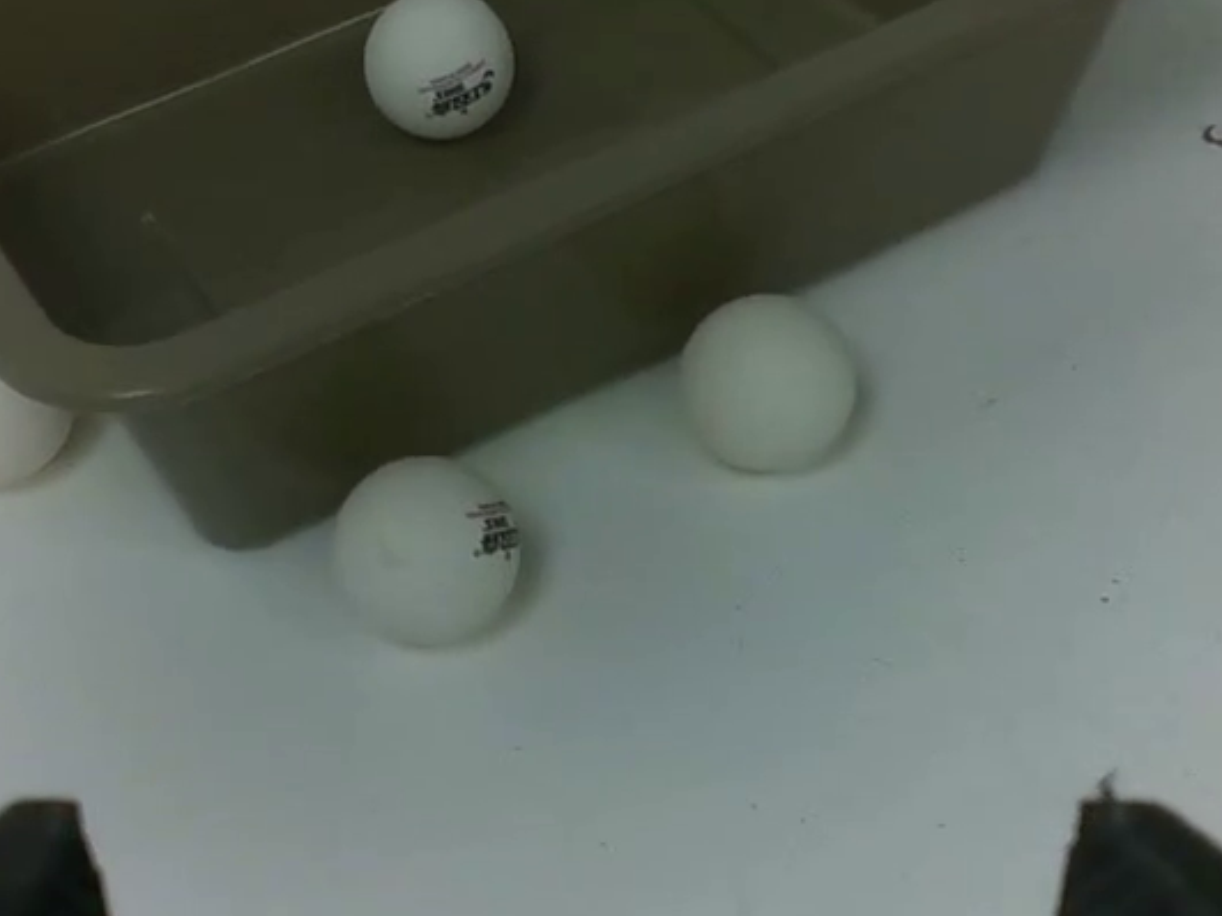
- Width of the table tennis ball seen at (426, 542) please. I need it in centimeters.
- The table tennis ball seen at (426, 542): about 4.0 cm.
